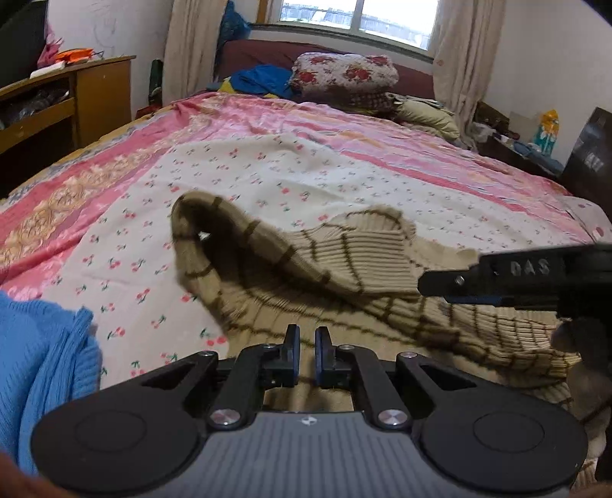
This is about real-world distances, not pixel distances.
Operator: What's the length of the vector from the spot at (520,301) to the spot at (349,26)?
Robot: Around 251.7 cm, point to point.
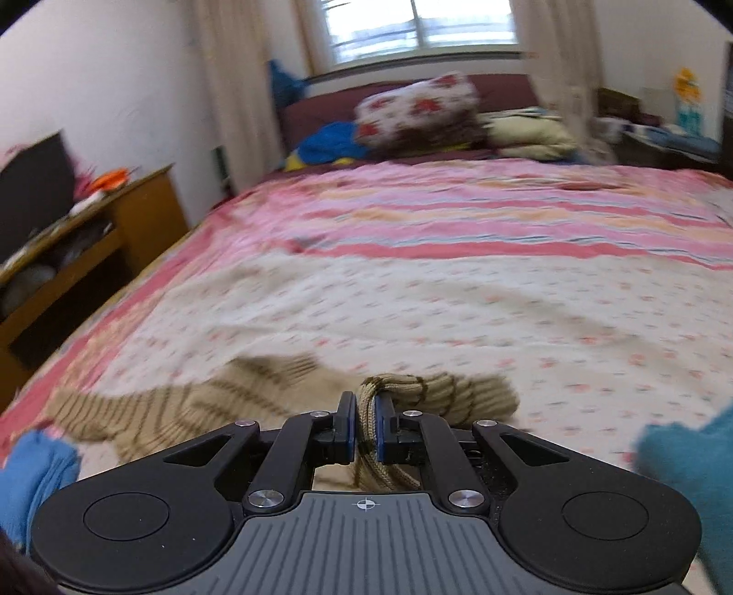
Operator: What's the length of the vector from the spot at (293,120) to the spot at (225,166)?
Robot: Around 60.1 cm, point to point.
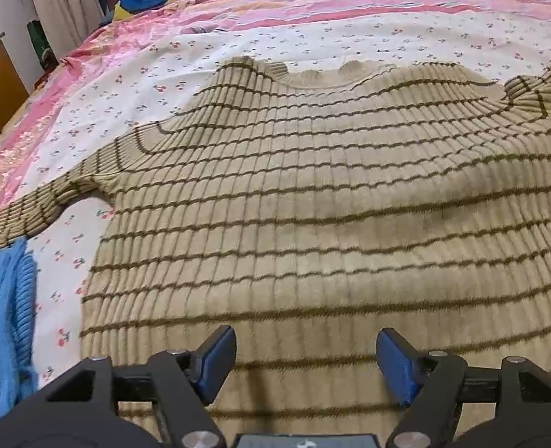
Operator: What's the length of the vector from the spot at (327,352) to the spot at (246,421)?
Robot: Around 5.8 cm, point to point.
